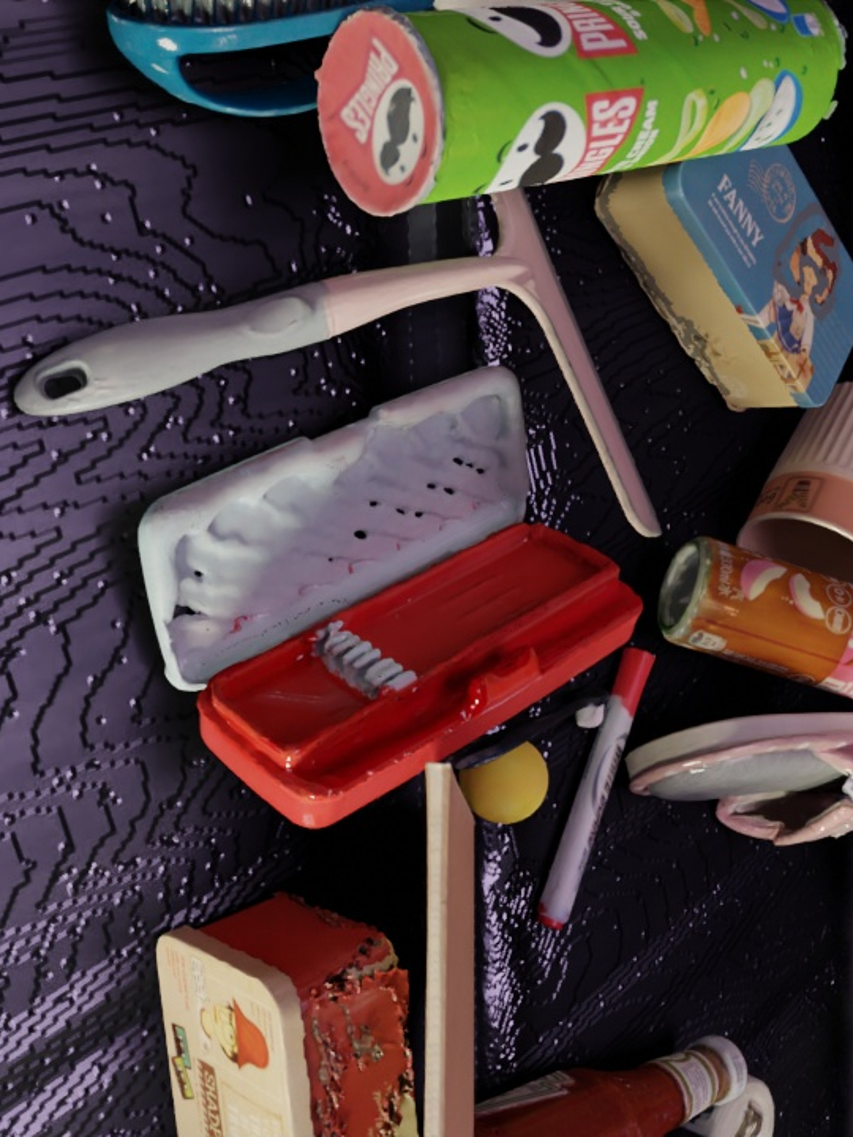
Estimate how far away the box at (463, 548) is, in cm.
57.6
